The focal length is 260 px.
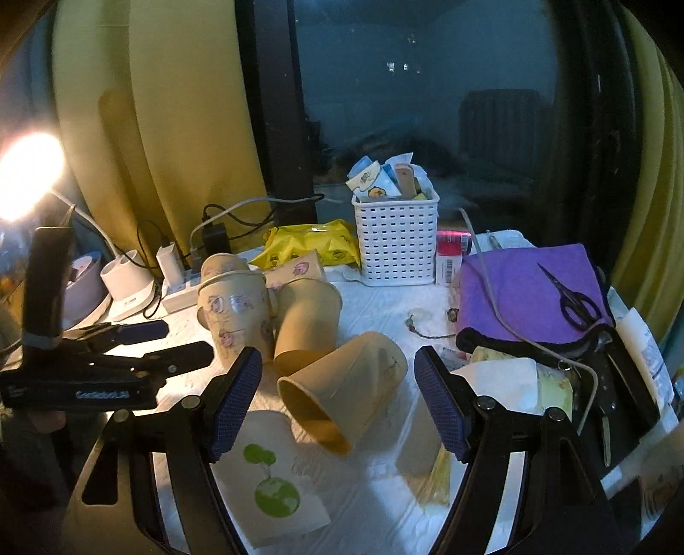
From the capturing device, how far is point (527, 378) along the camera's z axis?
138 millimetres

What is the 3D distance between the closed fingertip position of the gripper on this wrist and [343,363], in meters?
0.047

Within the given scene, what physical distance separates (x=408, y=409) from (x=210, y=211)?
0.370 metres

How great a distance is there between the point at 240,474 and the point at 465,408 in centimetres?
12.5

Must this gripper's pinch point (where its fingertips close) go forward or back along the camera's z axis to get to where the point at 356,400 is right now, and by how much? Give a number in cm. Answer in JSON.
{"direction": "forward", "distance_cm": 2.5}

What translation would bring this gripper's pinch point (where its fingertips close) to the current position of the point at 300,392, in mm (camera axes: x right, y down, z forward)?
(-28, 42, 46)

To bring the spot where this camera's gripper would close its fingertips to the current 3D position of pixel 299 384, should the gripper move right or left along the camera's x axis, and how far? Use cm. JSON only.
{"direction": "left", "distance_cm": 2.5}

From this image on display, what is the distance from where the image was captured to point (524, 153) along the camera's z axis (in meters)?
0.514

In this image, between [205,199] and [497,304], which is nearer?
[497,304]

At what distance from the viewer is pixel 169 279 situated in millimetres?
345

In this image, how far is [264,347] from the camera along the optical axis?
0.228 m

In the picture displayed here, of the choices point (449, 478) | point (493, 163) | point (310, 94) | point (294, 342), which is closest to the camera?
point (449, 478)

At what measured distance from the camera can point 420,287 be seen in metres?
0.332

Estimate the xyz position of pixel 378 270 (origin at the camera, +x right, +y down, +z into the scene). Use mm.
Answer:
(52, -15, 332)

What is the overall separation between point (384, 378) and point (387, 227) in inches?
7.17

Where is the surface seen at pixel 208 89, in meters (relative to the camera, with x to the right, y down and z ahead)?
(-0.187, -0.281, 0.272)

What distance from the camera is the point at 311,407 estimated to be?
18.1 centimetres

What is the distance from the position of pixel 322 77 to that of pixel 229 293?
0.371m

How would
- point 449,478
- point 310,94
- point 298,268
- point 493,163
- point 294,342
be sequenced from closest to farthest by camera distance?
point 449,478
point 294,342
point 298,268
point 310,94
point 493,163

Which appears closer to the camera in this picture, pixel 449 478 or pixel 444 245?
pixel 449 478

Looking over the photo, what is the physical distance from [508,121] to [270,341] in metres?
0.712

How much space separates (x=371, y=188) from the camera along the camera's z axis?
0.988 feet

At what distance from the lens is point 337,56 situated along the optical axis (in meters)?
0.320

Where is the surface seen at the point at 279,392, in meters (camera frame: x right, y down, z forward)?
(-0.041, 0.079, 0.173)

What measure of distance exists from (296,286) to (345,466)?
171 millimetres

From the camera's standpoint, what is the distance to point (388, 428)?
0.612 ft

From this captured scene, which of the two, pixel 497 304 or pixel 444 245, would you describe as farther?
pixel 444 245
